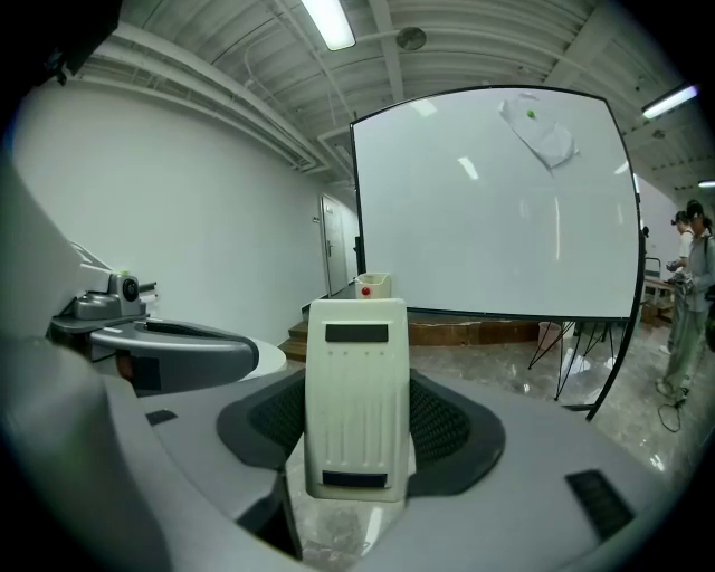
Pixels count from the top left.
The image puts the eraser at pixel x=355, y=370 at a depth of 76 mm.
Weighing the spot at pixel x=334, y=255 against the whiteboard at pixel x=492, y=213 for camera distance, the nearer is the whiteboard at pixel x=492, y=213.
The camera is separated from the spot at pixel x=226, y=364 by 79 mm.
